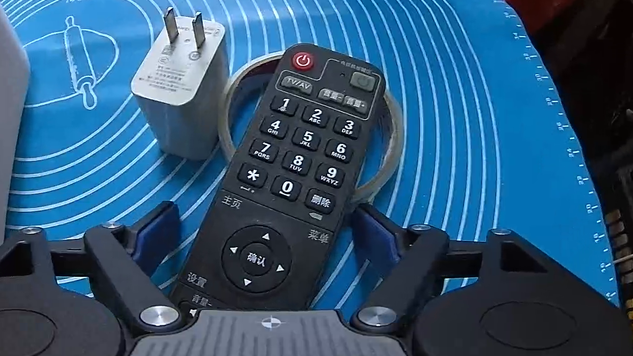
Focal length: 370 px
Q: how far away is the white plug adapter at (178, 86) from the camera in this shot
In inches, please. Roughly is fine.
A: 5
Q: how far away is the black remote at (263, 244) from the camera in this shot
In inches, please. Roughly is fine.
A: 5
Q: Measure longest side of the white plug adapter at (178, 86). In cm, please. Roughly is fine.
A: 6
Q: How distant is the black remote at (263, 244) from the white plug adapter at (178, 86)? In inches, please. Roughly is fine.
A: 3
